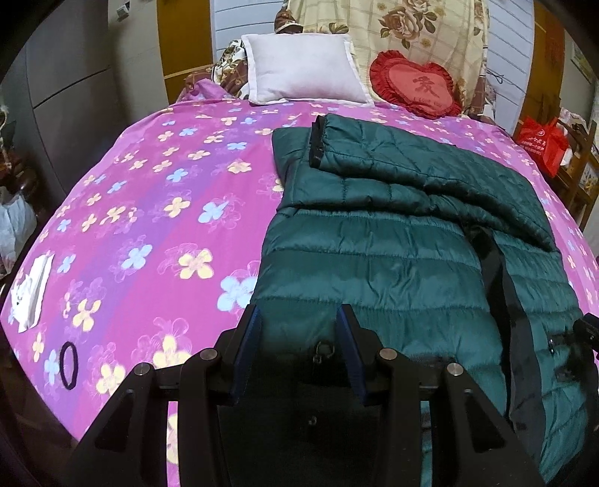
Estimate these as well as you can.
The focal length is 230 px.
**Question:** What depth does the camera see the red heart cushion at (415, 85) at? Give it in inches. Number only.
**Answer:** 27.6

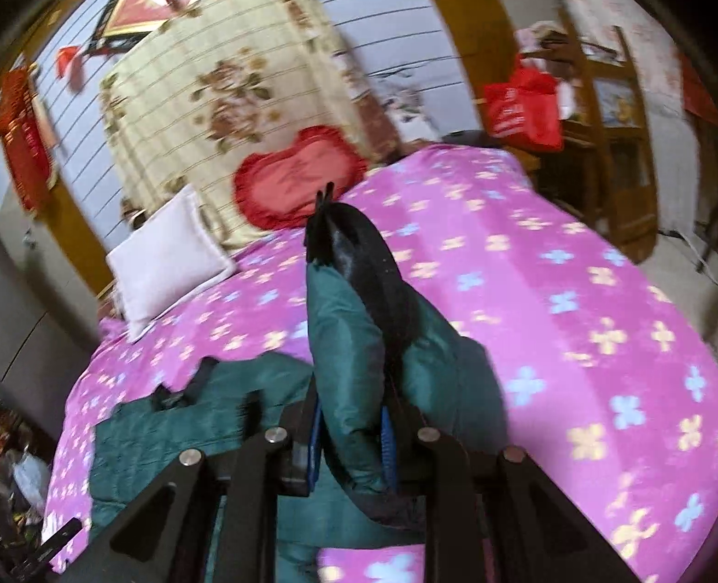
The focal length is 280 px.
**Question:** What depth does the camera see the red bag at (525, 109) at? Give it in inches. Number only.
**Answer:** 25.3

